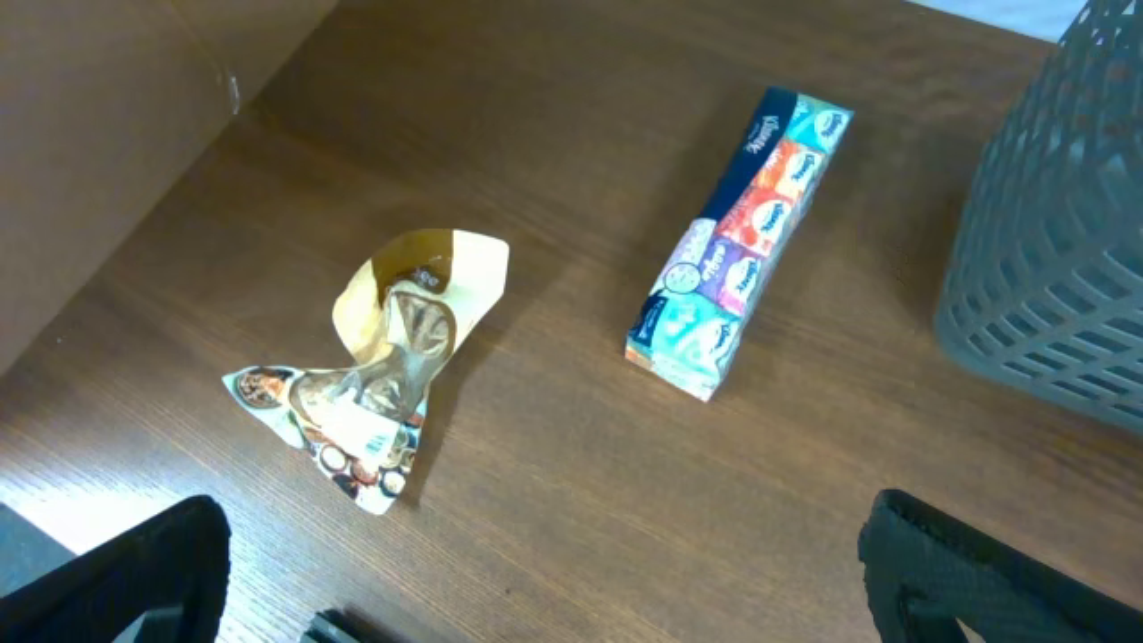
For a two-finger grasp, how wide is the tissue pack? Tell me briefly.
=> Around 6.6 centimeters across.
